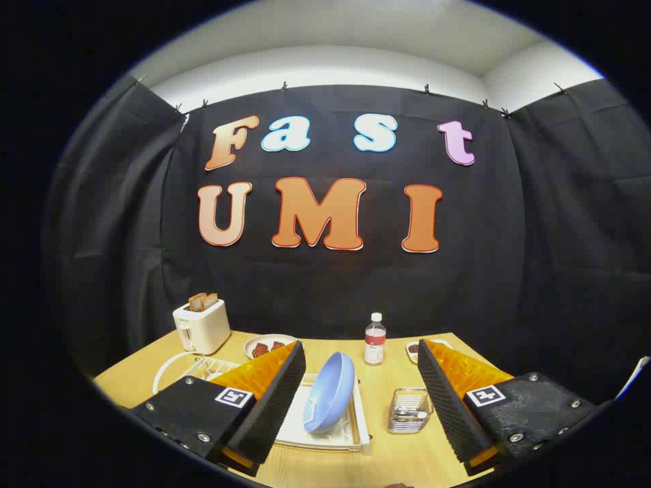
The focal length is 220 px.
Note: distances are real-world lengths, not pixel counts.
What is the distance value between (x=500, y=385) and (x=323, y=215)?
0.79 m

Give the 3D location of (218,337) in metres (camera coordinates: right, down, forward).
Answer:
(-0.366, 0.340, 0.610)

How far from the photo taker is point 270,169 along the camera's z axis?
83.4cm

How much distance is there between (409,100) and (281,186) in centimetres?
74.9

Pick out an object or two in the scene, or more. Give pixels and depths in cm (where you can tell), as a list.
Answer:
- bottle (373, 339): 51.6 cm
- wooden table (395, 454)
- blue plate (329, 392)
- white dish rack (329, 438)
- toaster (201, 327): 52.3 cm
- basket (409, 409): 28.5 cm

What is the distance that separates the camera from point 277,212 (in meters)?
0.83

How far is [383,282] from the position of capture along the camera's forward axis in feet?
2.59

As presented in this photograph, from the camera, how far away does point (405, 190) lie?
0.78 metres

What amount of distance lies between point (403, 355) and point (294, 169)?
2.785 ft

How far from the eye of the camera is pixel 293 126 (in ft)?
2.71

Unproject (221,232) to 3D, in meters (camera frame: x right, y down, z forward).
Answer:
(-0.438, -0.060, 0.857)

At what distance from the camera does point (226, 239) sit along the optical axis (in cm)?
85.5

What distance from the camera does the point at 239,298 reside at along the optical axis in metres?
0.85

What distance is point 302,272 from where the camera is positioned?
82.2cm

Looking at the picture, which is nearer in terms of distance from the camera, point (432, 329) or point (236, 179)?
point (432, 329)

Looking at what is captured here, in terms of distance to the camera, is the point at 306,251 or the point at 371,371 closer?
the point at 371,371

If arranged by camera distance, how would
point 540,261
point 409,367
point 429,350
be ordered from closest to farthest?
1. point 429,350
2. point 409,367
3. point 540,261

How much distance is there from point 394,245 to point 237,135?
2.907 feet
